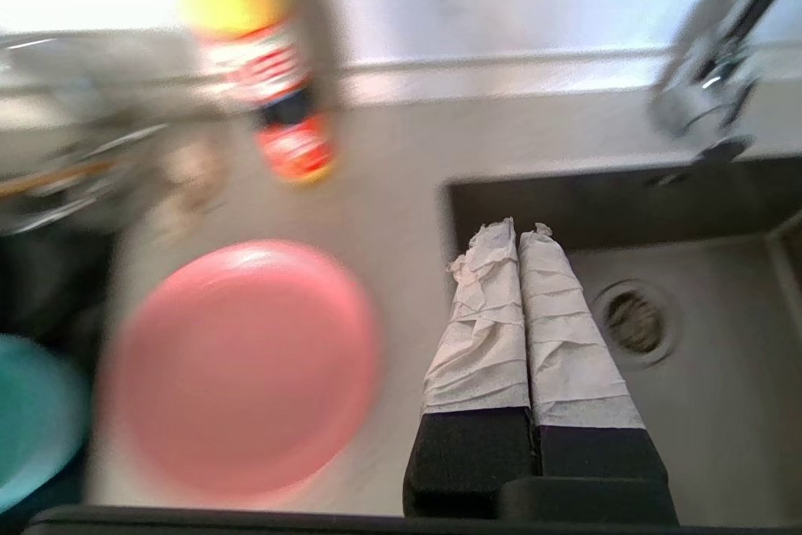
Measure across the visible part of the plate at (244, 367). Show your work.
Real size ≈ 20.1 cm
Edge pixels: (178, 269), (315, 474)
Size in pixels = √((315 − 178)² + (474 − 269)²) = 247 px
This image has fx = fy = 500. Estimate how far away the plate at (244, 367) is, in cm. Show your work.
Depth = focal length × real size ÷ size in pixels = 500 × 20.1 ÷ 247 = 40.7 cm
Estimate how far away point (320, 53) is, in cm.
45.5
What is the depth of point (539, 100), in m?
0.538
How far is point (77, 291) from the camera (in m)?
0.416
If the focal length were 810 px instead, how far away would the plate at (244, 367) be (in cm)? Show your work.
Depth = focal length × real size ÷ size in pixels = 810 × 20.1 ÷ 247 = 65.9 cm
